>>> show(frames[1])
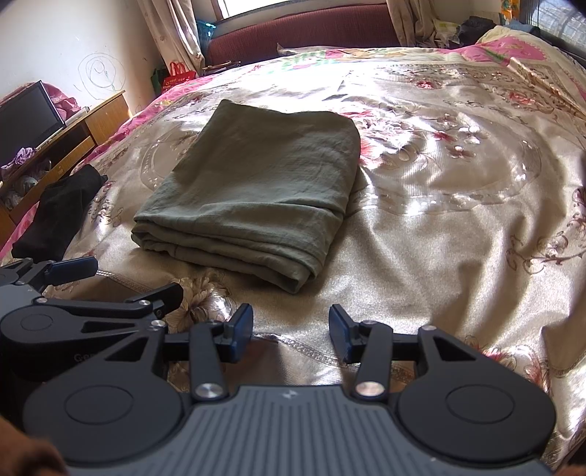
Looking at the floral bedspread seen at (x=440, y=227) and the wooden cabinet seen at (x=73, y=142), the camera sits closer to the floral bedspread.
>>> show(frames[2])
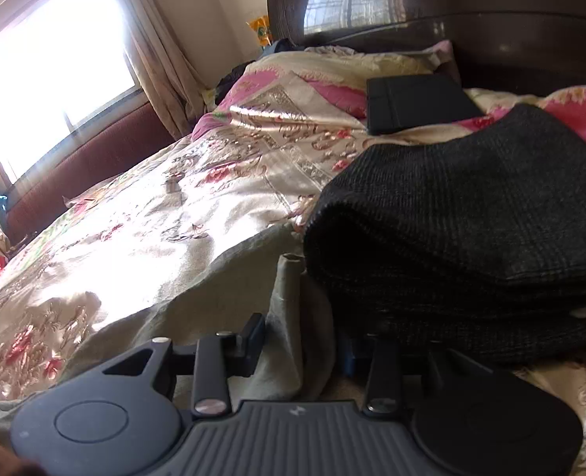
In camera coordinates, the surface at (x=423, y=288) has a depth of 11.8 cm.
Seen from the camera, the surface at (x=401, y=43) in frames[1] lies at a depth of 149.8 cm.
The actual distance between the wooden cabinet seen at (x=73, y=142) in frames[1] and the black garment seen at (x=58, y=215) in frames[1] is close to 111.8 cm.
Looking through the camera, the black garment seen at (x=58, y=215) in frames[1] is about 37.4 cm away.
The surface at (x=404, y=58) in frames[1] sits 70.4 cm from the camera.
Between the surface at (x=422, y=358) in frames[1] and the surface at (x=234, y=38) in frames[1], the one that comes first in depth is the surface at (x=422, y=358) in frames[1].
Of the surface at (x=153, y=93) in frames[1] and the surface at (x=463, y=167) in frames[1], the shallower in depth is the surface at (x=463, y=167) in frames[1].
